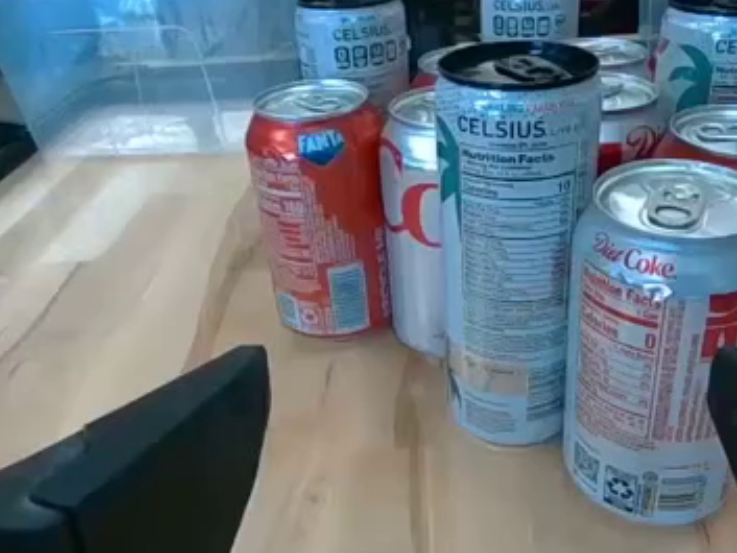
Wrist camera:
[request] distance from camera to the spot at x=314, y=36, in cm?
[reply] 33.3
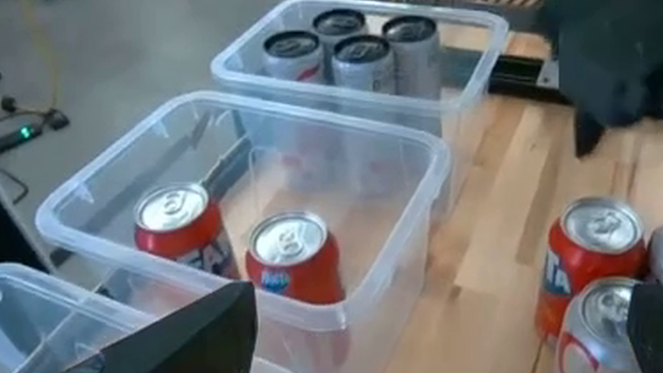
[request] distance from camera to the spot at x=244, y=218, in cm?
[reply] 61.4
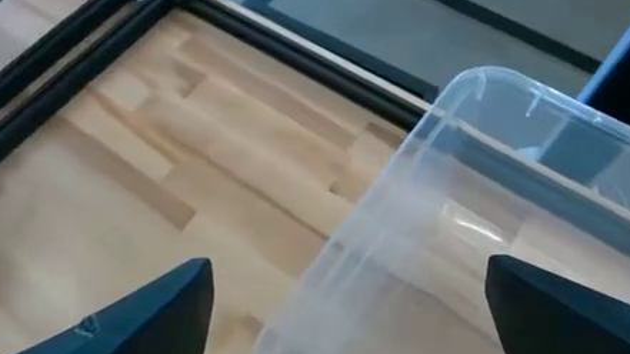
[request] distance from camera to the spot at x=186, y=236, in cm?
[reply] 41.9
